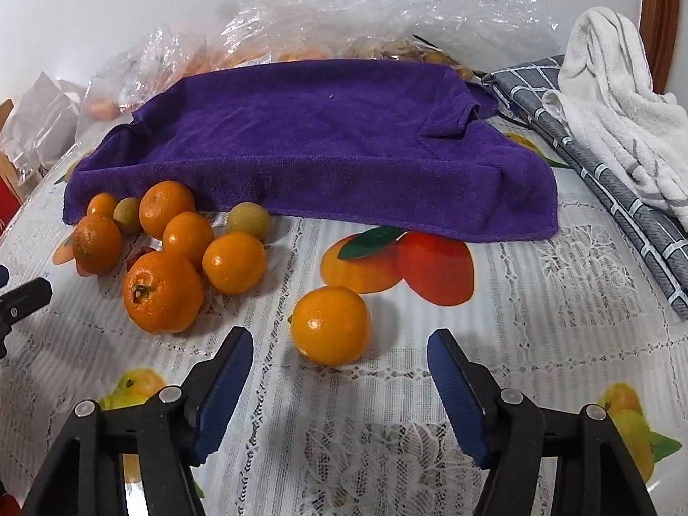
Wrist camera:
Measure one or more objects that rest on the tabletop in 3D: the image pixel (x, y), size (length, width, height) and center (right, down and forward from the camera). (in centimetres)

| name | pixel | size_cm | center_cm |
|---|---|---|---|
| orange fruit | [330, 325] | [3.1, 2.7, 2.5] | [-0.5, 3.2, 13.0] |
| orange fruit | [163, 293] | [3.8, 3.0, 3.8] | [-8.4, 2.3, 13.5] |
| orange fruit | [234, 262] | [3.1, 2.4, 2.6] | [-5.3, 0.7, 15.3] |

